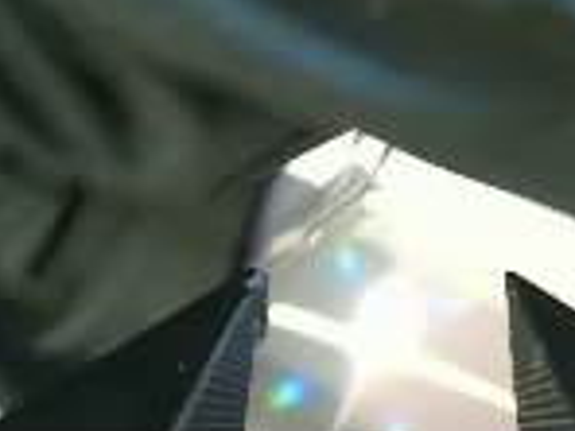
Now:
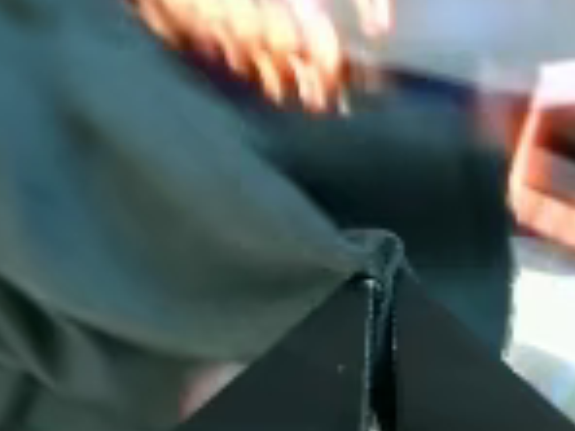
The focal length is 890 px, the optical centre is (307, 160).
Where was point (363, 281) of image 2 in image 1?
on the gripper
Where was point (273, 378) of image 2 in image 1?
on the gripper
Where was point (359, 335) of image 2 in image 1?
on the gripper
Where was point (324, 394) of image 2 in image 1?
on the gripper
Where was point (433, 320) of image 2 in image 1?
on the gripper
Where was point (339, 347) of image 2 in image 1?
on the gripper
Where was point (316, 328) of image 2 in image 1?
on the gripper
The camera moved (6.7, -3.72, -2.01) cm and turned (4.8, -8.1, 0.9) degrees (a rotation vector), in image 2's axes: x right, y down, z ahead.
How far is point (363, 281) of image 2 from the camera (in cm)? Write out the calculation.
Same point in image 1: it moves with the camera, so can't triangulate
Depth ~ 15.8 cm
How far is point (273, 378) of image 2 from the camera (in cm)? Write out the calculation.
Same point in image 1: it moves with the camera, so can't triangulate
Depth ~ 11.8 cm
